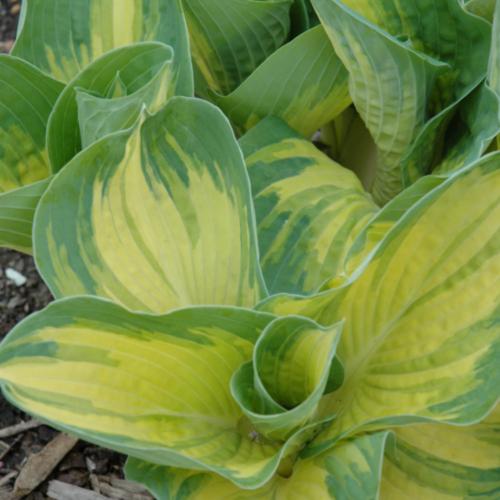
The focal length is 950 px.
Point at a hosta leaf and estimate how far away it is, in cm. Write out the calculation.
Position in the image: (153, 217)
Opposite edges: (35, 255), (247, 187)
Apparent span = √((247 − 35)² + (255 − 187)²) = 223 px
Actual span ≈ 10.4 cm
Distance = focal length × actual span / apparent span = 950 × 10.4 / 223 = 44.3 cm
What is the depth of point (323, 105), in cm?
53.2
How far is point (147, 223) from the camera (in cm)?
44.5
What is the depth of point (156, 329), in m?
0.402
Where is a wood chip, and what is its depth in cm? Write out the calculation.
Position in the image: (129, 486)
Opposite edges: (110, 480), (150, 493)
Apparent span = √((150 − 110)² + (493 − 480)²) = 42 px
Actual span ≈ 2.4 cm
Distance = focal length × actual span / apparent span = 950 × 2.4 / 42 = 54.3 cm
